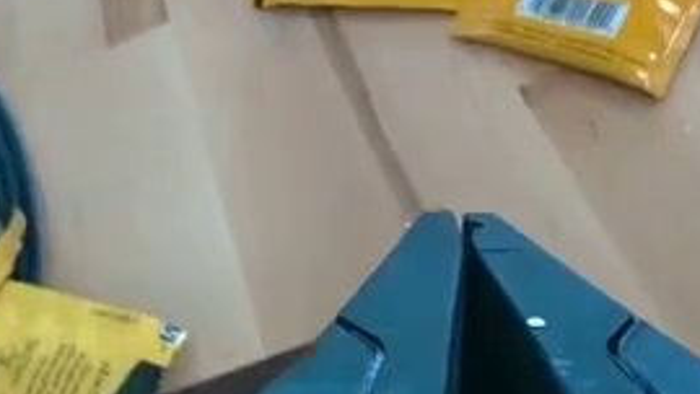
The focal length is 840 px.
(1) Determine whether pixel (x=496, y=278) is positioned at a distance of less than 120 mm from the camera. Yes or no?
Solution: Yes
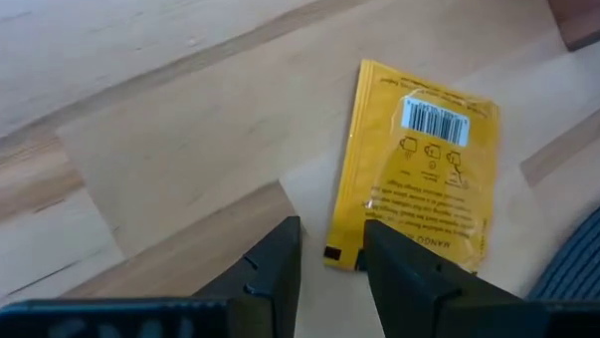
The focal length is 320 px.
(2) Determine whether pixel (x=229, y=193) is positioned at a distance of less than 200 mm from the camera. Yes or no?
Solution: Yes
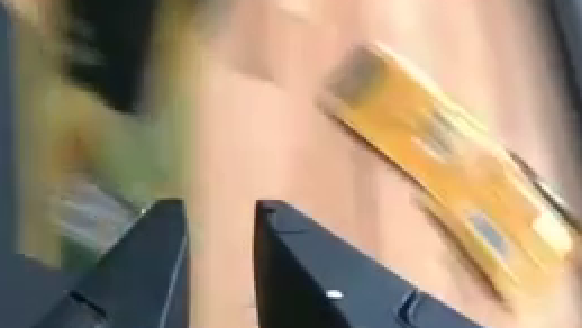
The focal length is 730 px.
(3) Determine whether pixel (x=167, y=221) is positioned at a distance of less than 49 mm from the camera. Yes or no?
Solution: No
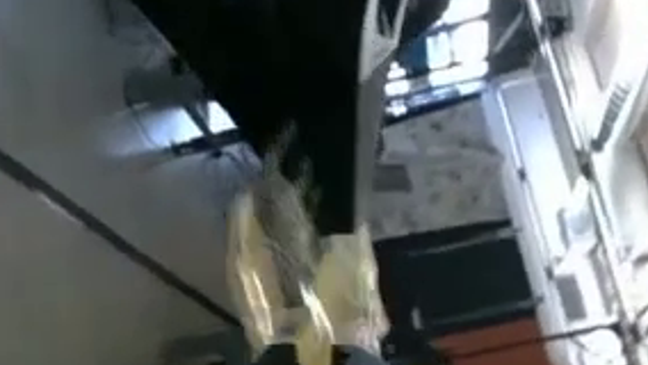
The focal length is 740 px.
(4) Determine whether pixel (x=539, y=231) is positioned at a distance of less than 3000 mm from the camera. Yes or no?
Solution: No
